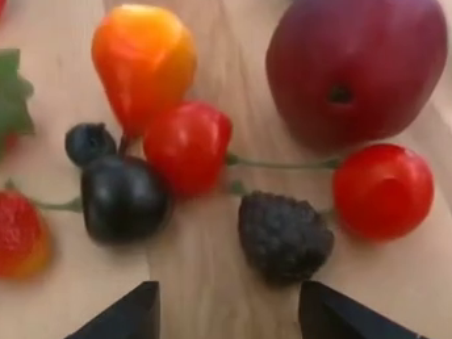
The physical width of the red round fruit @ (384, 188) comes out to 2.5 cm.
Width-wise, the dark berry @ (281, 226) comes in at 2.4 cm.
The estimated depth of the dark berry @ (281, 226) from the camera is 10.7 cm.
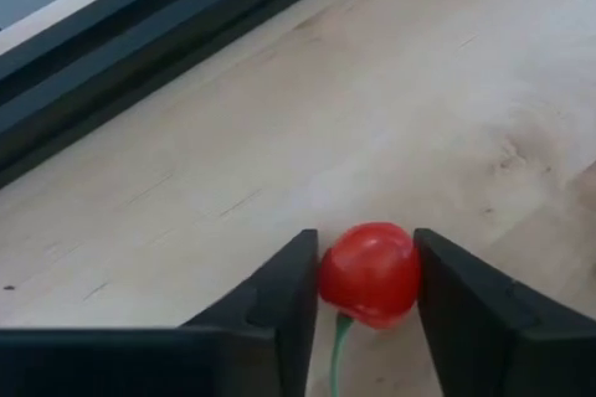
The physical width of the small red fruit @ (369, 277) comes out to 2.3 cm.
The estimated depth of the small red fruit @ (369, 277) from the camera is 9.1 cm.
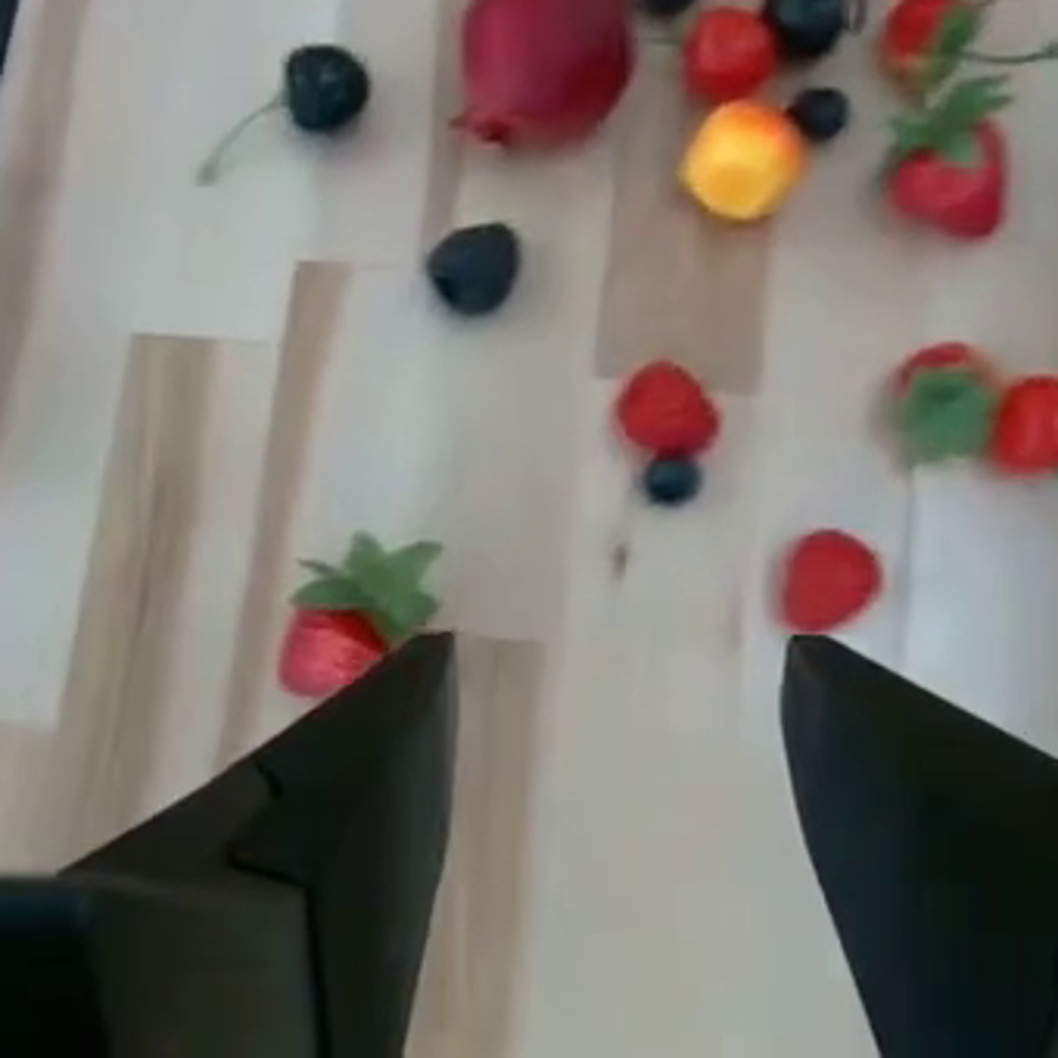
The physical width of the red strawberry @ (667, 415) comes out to 2.7 cm.
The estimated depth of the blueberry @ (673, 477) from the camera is 26.5 cm.
